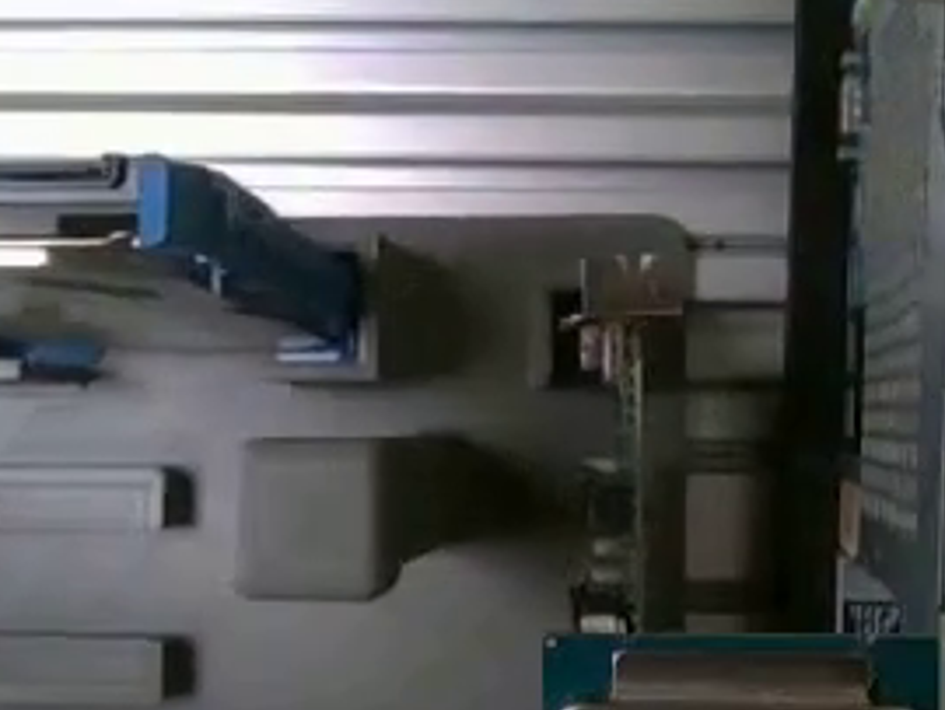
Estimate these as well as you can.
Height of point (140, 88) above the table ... 0.0 inches
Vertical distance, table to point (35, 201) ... 6.0 inches
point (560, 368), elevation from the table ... 1.5 inches
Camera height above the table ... 15.1 inches
